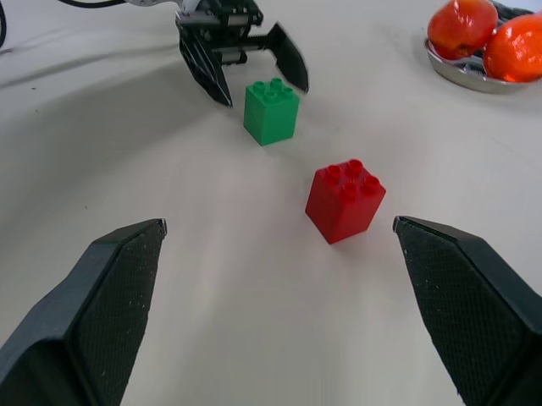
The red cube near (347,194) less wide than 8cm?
Yes
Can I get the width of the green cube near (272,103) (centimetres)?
Just about 4.3cm.
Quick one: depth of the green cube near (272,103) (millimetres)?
Approximately 247mm.
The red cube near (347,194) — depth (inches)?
It's 7.3in away.
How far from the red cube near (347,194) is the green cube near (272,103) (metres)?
approx 0.102m
